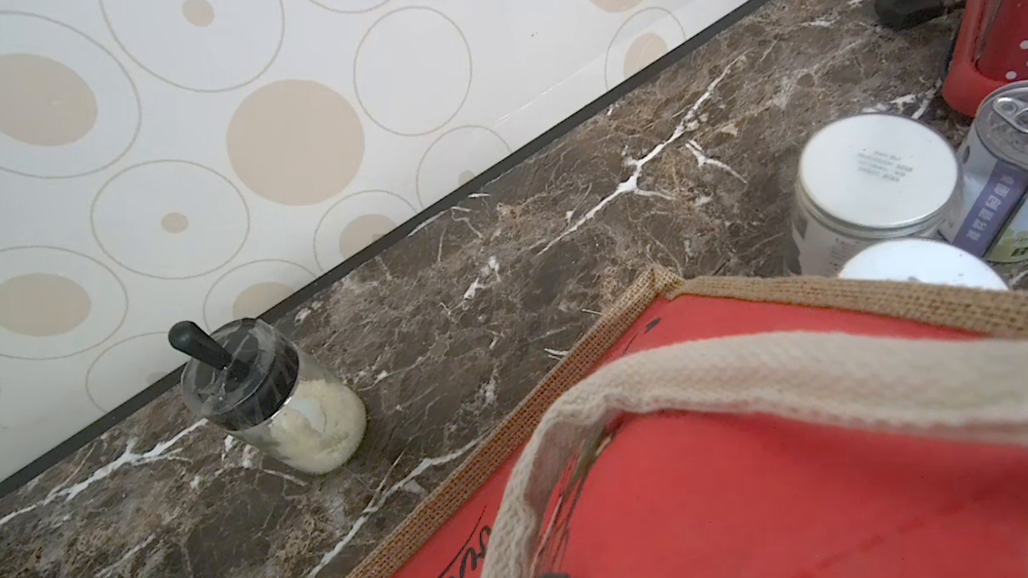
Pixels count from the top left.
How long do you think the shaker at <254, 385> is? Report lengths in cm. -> 14 cm
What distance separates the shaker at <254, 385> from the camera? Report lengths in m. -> 0.33 m
